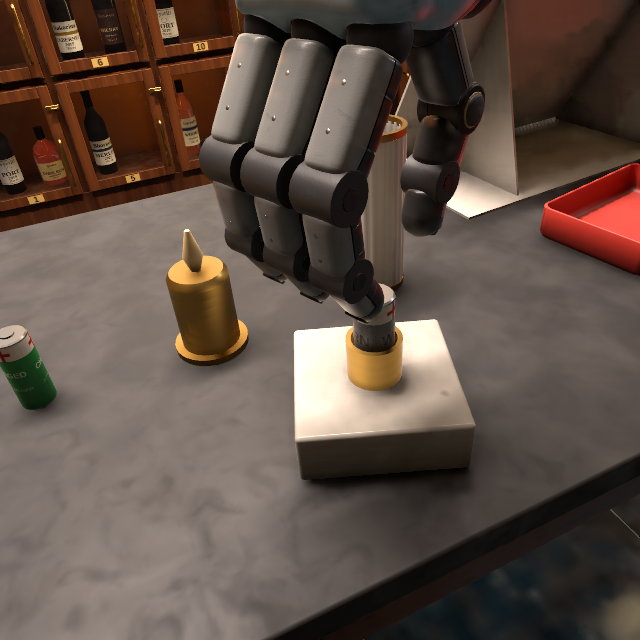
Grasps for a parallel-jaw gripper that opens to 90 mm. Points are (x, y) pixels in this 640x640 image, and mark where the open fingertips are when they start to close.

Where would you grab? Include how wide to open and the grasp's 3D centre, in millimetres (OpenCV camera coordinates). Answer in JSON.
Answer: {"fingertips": [[162, 275], [226, 260]], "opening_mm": 50, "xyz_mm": [-97, -41, 429]}

